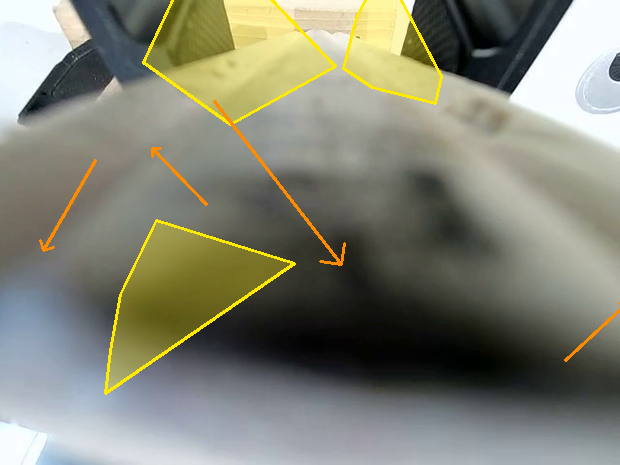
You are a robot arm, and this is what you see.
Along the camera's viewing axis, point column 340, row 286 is 2 in out.
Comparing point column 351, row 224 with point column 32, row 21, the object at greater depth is point column 32, row 21.
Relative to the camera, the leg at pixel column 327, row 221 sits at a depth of 2 in.
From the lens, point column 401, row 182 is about 2 in away.
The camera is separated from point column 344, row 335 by 2 in.
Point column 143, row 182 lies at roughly 2 in from the camera.
